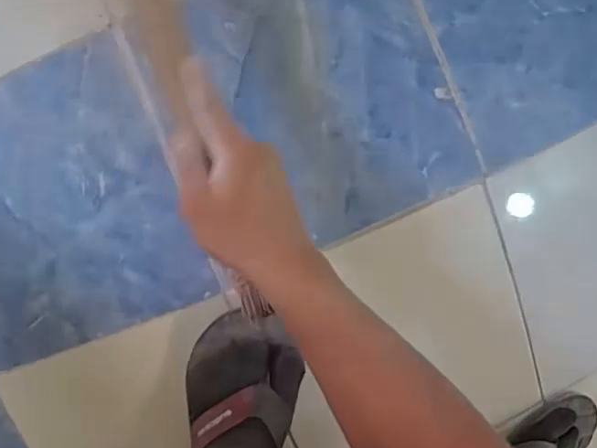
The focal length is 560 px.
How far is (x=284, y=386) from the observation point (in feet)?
1.82

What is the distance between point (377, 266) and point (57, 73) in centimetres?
39.5

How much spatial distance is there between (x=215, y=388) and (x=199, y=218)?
0.25 m

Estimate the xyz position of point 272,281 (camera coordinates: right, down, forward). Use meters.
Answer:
(-0.017, 0.039, 0.377)

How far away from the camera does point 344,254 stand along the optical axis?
1.925 ft

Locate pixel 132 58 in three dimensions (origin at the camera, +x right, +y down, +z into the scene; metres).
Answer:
(-0.168, -0.167, 0.536)

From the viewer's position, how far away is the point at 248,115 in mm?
555

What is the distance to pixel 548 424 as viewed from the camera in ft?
1.97

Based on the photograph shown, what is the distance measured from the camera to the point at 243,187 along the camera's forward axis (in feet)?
1.25

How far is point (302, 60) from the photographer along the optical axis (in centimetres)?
55.2

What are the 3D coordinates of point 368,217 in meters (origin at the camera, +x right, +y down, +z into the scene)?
(0.072, -0.006, 0.581)

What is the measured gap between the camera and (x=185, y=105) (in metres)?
0.41

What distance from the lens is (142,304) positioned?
1.891 ft

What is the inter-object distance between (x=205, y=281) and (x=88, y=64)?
0.844 feet

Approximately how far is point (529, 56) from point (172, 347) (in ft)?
1.64

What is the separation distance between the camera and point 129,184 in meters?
0.55
